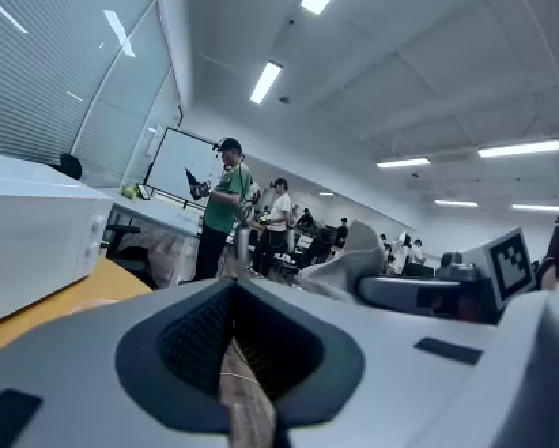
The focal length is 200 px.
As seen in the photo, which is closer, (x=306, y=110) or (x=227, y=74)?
(x=227, y=74)

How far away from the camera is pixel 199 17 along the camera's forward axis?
5.277 feet

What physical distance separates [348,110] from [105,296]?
4716mm

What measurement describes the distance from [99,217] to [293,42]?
11.079 ft

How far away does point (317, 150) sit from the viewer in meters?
4.566

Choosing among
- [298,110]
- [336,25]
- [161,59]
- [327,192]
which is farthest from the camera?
[327,192]

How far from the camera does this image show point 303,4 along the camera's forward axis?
46.52 inches

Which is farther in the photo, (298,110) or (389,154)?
(389,154)

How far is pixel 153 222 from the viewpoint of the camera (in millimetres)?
1352

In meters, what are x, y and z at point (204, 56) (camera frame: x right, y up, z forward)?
(-1.086, 2.666, 2.444)

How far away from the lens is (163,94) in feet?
6.267

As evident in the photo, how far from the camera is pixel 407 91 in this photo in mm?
2905

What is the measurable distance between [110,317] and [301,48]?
3.605m

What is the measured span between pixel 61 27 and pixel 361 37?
10.528 feet

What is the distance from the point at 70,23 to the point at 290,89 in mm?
3813

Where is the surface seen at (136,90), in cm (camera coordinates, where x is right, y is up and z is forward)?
(-122.8, 116.0, 127.0)

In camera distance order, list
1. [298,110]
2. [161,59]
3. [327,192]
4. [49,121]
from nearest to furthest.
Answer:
[49,121]
[161,59]
[298,110]
[327,192]

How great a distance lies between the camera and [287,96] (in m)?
3.770

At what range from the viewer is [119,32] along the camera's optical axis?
0.665m

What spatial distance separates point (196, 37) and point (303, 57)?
1.703m

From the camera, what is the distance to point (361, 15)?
1.746m

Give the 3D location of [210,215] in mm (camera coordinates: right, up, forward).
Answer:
(-593, 59, 1713)

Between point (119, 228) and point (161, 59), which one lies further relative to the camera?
point (161, 59)
